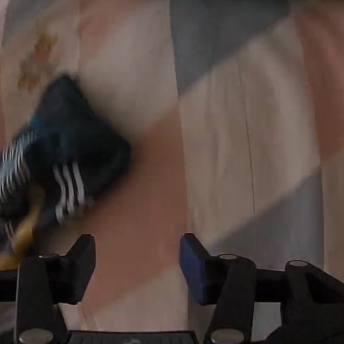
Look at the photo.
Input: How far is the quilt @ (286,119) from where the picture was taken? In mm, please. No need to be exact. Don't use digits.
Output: two hundred four millimetres
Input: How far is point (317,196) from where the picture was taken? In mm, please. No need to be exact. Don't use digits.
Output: one hundred ninety-three millimetres
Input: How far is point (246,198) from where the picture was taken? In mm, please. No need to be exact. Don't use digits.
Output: two hundred eleven millimetres
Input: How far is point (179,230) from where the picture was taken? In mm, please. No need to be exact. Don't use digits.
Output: two hundred thirty-six millimetres
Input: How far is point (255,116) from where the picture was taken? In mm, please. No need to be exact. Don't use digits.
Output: two hundred twelve millimetres
